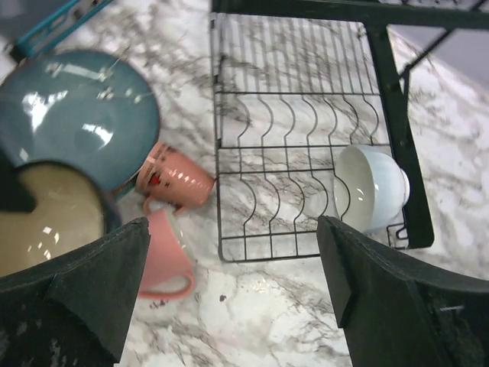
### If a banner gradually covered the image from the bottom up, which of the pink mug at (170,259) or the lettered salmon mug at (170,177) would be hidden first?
the pink mug

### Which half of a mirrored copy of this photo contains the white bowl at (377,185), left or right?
left

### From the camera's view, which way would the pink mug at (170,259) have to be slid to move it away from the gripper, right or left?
left

